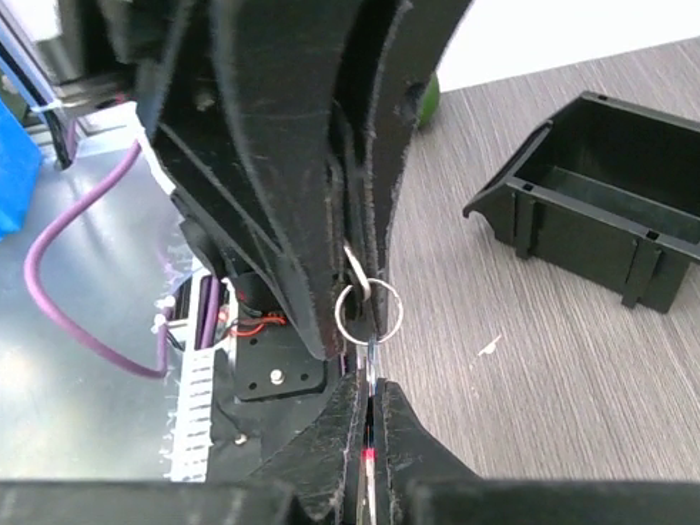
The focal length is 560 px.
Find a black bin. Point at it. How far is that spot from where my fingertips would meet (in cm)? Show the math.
Where the fingertips would meet: at (369, 392), depth: about 14.9 cm
Black bin: at (623, 193), depth: about 46.8 cm
Forward = object depth - fingertip depth = 46.8 - 14.9 = 31.9 cm
Right of the fingertips: about 20.8 cm
Down from the fingertips: about -12.9 cm
Straight-line distance = sqrt(forward^2 + right^2 + down^2) = sqrt(31.9^2 + 20.8^2 + (-12.9)^2) = 40.2 cm
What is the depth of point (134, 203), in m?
0.569
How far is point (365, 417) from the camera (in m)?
0.127
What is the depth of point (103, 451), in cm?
41.6
